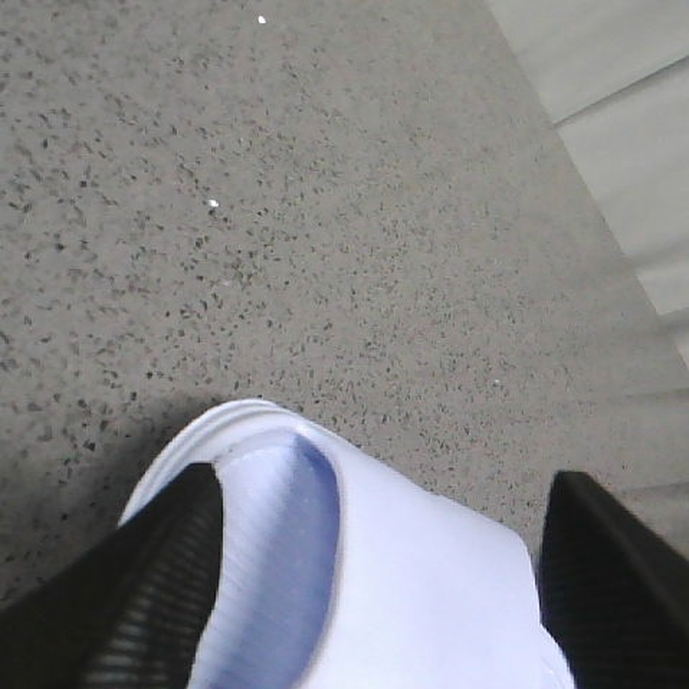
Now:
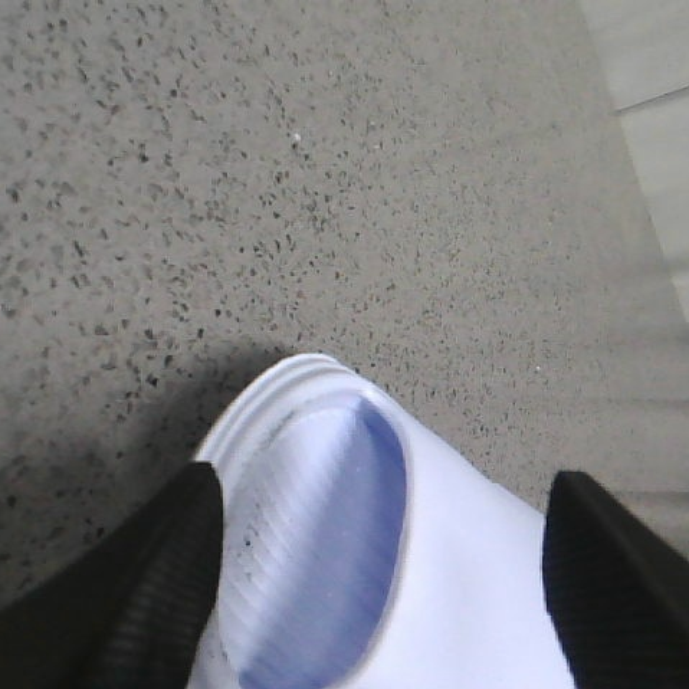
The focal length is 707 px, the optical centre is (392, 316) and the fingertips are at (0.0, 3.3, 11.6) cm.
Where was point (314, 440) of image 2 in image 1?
[252, 479]
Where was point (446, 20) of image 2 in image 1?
[357, 71]
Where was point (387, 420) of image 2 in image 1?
[321, 451]
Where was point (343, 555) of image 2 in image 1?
[298, 583]
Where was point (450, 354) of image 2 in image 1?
[399, 380]
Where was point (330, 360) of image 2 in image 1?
[263, 403]
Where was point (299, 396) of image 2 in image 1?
[224, 441]
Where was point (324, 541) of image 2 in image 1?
[275, 572]
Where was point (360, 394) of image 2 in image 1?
[292, 431]
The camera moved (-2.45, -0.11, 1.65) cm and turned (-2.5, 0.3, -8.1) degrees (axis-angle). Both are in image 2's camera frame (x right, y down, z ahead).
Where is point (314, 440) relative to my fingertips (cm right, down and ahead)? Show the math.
Match in image 1: (252, 479)
Lens distortion: small
With the camera's turn undone = (252, 479) rotated by (2.5, -0.3, 8.1) degrees = (230, 426)
Parallax in x = 230 − 314 = -84 px
Pixels from centre = 230 − 392 = -162 px
Depth = (focal length × move right − pixels from centre × move ahead) ÷ parallax = (707 × (-2.45) − (-162) × 1.65) ÷ (-84) = (-1732.15 − (-267.3)) ÷ (-84) = -1464.85 ÷ (-84) = 17.4 cm
Right of the camera = (x − centre x) × depth ÷ focal length = (314 − 392) × 17.4 ÷ 707 = -1.9 cm
Down from the camera = (y − centre y) × depth ÷ focal length = (440 − 316) × 17.4 ÷ 707 = 3.1 cm
From the fingertips = (right, down, depth) − fingertips = (-1.9, 3.1, 17.4) − (0.0, 3.3, 11.6) = (-1.9, -0.2, 5.8) cm
Between the fingers? no
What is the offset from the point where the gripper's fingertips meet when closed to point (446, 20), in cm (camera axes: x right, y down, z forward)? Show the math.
Match in image 1: (357, 71)
Lens distortion: small
With the camera's turn undone = (357, 71) rotated by (2.5, -0.3, 8.1) degrees = (390, 33)
Parallax in x = 390 − 446 = -56 px
Pixels from centre = 390 − 392 = -2 px
Depth = (focal length × move right − pixels from centre × move ahead) ÷ parallax = (707 × (-2.45) − (-2) × 1.65) ÷ (-56) = (-1732.15 − (-3.3)) ÷ (-56) = -1728.85 ÷ (-56) = 30.9 cm
Right of the camera = (x − centre x) × depth ÷ focal length = (446 − 392) × 30.9 ÷ 707 = 2.4 cm
Down from the camera = (y − centre y) × depth ÷ focal length = (20 − 316) × 30.9 ÷ 707 = -12.9 cm
From the fingertips = (right, down, depth) − fingertips = (2.4, -12.9, 30.9) − (0.0, 3.3, 11.6) = (2.4, -16.2, 19.3) cm
Between the fingers? no
